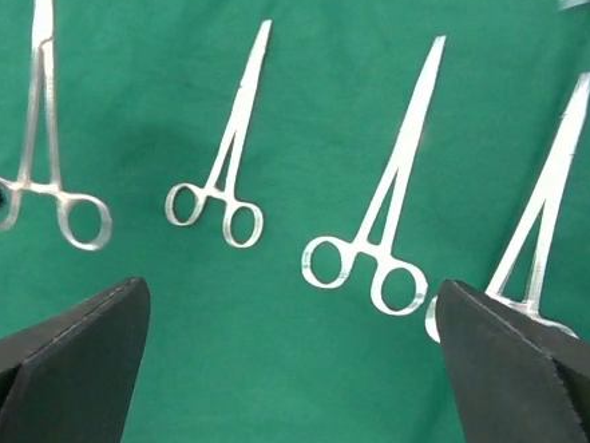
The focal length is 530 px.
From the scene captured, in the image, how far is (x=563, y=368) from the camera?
0.081 m

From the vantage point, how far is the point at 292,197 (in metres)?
0.321

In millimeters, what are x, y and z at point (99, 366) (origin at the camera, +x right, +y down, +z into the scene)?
(-43, 32, 115)

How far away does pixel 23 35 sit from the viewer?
0.383 m

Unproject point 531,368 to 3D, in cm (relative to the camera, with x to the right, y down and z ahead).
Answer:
(3.9, 2.4, 8.7)

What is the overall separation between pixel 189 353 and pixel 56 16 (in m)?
0.257

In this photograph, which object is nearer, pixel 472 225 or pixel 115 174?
pixel 472 225

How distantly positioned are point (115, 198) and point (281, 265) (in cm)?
12.8

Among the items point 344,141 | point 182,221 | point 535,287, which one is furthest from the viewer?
point 182,221

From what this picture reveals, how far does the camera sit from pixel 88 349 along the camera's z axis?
4.29 inches

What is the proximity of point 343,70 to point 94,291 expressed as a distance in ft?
0.739

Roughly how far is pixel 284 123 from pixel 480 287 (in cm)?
14.8

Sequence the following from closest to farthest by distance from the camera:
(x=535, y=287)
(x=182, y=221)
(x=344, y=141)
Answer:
(x=535, y=287), (x=344, y=141), (x=182, y=221)

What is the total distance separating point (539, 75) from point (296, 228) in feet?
0.520

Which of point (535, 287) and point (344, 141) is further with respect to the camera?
point (344, 141)

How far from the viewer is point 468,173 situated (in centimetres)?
28.9

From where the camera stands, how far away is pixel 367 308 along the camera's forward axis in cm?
30.8

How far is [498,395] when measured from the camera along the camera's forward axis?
10.3cm

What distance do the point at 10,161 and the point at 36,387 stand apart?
354 mm

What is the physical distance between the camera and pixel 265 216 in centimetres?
32.7

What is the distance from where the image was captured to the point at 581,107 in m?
0.271

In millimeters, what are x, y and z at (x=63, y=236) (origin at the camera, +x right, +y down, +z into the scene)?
(-166, 10, 375)

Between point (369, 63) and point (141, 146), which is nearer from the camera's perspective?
point (369, 63)
